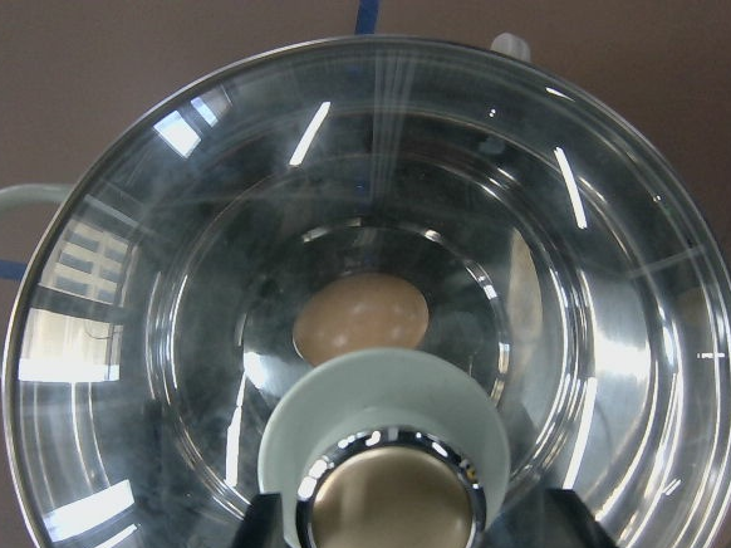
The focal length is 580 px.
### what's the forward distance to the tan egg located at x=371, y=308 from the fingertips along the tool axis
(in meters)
about 0.098 meters

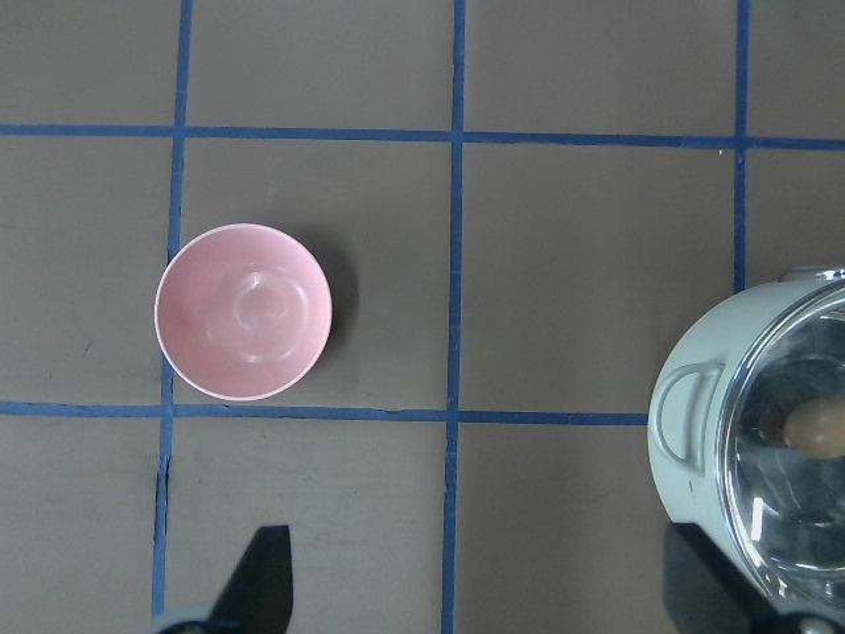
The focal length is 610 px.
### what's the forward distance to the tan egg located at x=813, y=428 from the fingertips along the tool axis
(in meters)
about 0.271 meters

